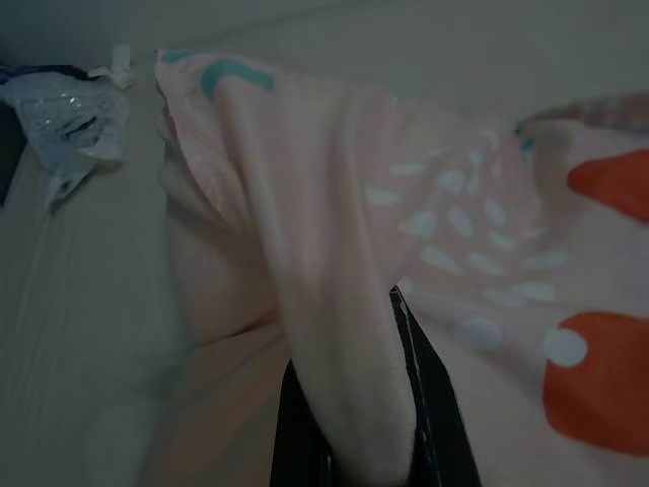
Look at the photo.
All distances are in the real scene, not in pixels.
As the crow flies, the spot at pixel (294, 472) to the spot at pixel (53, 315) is 22.8 in.
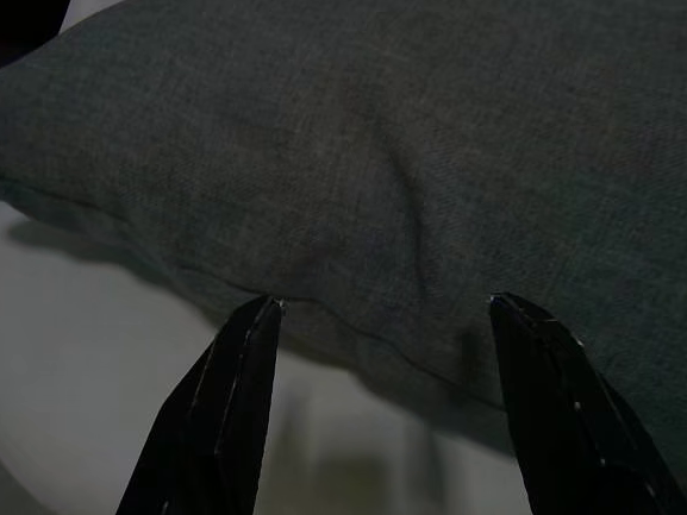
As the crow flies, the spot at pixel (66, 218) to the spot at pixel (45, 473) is 4.2 in.
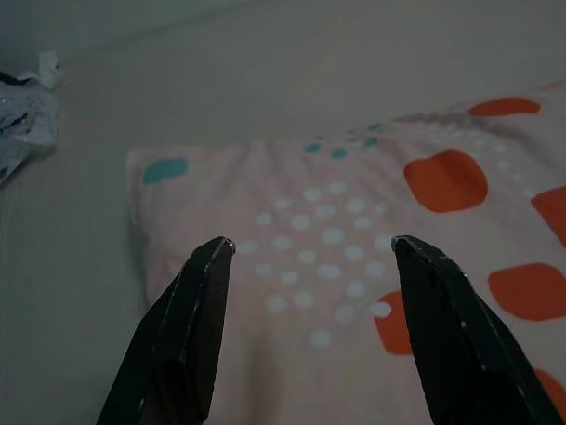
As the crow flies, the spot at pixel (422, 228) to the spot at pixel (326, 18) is 25.6 in.
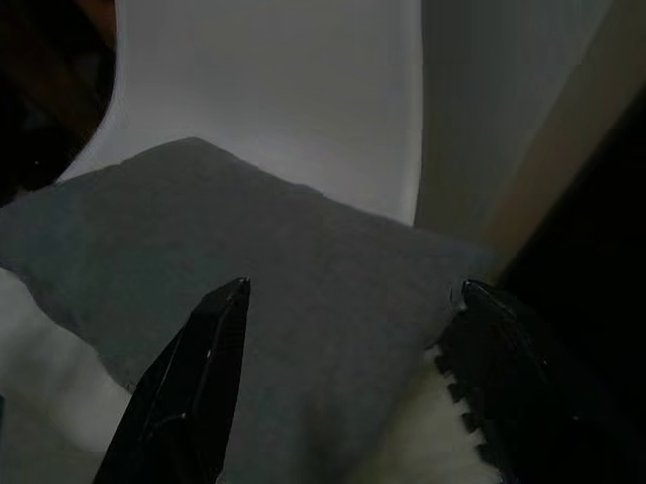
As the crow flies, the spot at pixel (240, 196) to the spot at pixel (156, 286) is 4.3 in.
